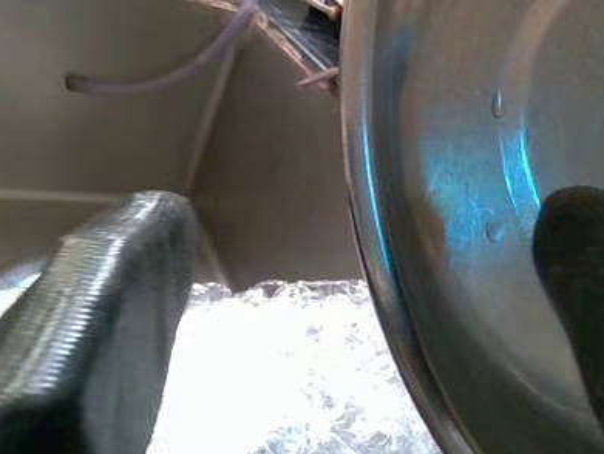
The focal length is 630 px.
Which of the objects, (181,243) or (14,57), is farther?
(14,57)

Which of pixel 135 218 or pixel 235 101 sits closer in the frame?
pixel 135 218

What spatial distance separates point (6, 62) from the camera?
1.689 feet

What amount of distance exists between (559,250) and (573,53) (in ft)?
0.243

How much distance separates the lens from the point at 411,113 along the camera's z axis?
0.121 meters

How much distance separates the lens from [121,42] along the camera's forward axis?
0.546m

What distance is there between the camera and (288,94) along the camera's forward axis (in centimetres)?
51.6

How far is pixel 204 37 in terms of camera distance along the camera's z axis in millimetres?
575

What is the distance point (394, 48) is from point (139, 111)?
0.517 metres

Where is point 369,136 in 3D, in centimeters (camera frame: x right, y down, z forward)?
(1.0, -1.3, 9.1)

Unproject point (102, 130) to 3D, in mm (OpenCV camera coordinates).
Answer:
(-189, -93, 592)

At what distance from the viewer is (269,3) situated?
0.594 m

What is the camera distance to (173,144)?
0.636 meters

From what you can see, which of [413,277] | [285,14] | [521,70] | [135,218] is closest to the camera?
[135,218]

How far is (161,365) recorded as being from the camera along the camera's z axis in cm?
8.5

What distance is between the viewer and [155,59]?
1.868 ft

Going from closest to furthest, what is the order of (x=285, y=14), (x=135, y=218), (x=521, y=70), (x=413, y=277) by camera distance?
(x=135, y=218) → (x=413, y=277) → (x=521, y=70) → (x=285, y=14)

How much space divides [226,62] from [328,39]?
0.333 feet

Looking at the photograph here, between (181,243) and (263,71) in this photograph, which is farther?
(263,71)

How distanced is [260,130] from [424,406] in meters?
0.472

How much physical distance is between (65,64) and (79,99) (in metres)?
0.036

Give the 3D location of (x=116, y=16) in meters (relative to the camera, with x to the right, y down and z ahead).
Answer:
(-0.160, -0.183, 0.528)

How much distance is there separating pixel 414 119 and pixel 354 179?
1.44 inches
